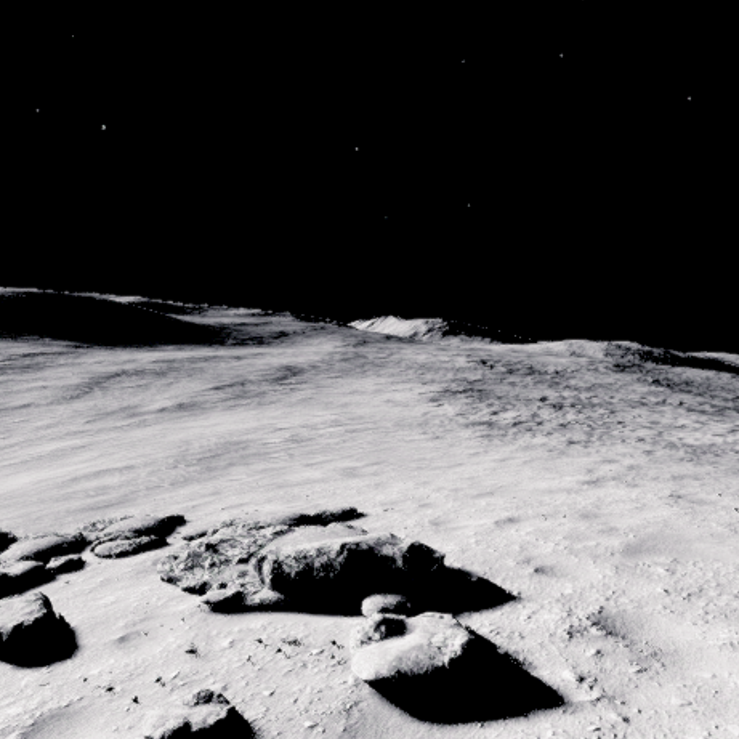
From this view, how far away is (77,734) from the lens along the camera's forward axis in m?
3.52

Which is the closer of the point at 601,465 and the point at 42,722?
the point at 42,722

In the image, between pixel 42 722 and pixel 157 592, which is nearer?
pixel 42 722

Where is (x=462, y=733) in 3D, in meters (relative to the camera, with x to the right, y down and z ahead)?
(0.51, 2.05, 3.22)

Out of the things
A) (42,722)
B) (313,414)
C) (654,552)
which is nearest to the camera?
(42,722)

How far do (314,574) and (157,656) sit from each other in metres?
1.53

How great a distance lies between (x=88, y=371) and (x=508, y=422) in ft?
152

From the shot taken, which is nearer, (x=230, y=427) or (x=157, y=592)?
(x=157, y=592)

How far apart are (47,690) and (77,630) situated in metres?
1.23

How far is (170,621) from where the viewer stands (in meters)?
5.34

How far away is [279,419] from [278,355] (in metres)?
47.8

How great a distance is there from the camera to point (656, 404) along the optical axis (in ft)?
150

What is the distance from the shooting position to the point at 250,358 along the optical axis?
230ft

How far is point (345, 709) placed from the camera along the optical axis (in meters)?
3.56

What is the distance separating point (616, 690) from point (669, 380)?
74.4 metres

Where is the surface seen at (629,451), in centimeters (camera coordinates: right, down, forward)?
(782, 240, 1664)

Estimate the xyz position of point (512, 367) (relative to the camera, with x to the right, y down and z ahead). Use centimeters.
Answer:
(1898, -49, 7143)

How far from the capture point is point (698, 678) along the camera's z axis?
11.7 ft

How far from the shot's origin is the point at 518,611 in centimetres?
481

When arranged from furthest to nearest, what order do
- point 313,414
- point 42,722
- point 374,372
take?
1. point 374,372
2. point 313,414
3. point 42,722

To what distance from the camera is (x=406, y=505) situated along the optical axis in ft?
32.7

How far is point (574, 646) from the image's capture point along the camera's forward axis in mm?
4108

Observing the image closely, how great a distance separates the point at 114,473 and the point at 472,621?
56.1ft
